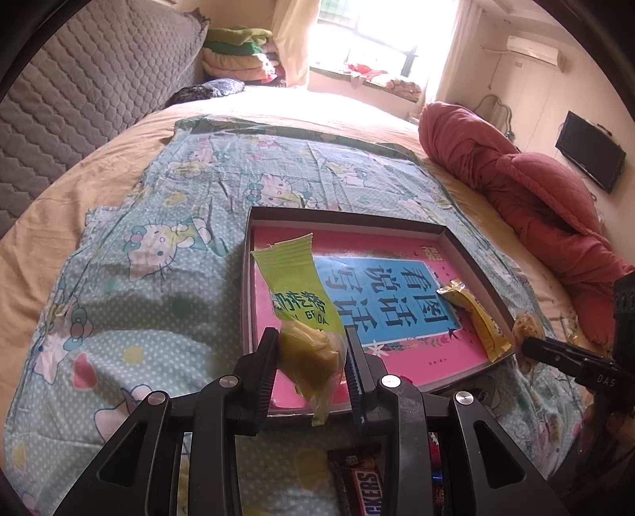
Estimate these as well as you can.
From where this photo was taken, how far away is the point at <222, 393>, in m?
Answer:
Roughly 0.069 m.
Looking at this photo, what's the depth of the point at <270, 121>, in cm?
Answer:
Roughly 62.2 cm.
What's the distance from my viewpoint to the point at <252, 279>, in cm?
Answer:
Roughly 22.7 cm.
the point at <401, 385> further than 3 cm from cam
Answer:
Yes.
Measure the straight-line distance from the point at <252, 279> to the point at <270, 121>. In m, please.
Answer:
Roughly 0.606 m.
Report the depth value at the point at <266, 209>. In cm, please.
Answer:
Roughly 27.5 cm.
